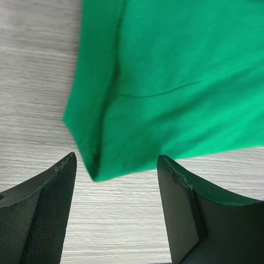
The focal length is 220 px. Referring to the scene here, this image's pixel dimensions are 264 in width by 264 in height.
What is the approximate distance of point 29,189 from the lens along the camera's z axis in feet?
0.276

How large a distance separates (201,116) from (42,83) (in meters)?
0.110

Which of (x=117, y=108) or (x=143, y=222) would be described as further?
(x=143, y=222)

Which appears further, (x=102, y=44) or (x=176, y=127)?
(x=176, y=127)

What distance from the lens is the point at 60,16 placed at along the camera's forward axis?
0.374ft

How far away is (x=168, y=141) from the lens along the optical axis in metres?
0.165

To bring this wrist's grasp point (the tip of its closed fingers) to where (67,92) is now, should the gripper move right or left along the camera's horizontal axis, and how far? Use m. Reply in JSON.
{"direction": "left", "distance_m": 0.031}

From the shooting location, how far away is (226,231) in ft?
0.191

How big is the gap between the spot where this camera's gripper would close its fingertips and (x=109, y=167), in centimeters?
1.9

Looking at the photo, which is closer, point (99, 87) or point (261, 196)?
point (99, 87)

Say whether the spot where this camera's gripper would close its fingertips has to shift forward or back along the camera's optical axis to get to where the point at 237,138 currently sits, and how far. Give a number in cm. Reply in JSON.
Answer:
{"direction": "forward", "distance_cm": 3.0}

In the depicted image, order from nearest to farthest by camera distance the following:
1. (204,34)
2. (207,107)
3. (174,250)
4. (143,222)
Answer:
(174,250) → (204,34) → (207,107) → (143,222)

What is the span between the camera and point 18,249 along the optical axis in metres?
0.064

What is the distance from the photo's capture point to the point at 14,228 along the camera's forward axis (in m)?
0.060

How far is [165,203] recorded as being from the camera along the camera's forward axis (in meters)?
0.125

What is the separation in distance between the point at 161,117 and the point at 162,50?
0.046 m

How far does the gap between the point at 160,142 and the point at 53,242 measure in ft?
0.325

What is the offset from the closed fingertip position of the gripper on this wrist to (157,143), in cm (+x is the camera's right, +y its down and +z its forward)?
(2.8, -1.0, 1.6)

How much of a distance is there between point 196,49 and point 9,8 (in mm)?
108

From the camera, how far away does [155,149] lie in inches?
6.57

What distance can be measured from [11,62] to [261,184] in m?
0.241

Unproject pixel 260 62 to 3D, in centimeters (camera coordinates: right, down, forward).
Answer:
(8.7, -4.7, 14.9)

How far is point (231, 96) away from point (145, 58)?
69 millimetres

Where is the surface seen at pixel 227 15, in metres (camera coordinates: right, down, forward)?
(0.057, -0.069, 0.130)

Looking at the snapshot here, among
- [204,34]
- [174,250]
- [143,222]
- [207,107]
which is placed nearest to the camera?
[174,250]

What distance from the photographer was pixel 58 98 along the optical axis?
13.6 cm

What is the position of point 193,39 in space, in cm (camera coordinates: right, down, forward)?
(3.8, -5.7, 13.4)
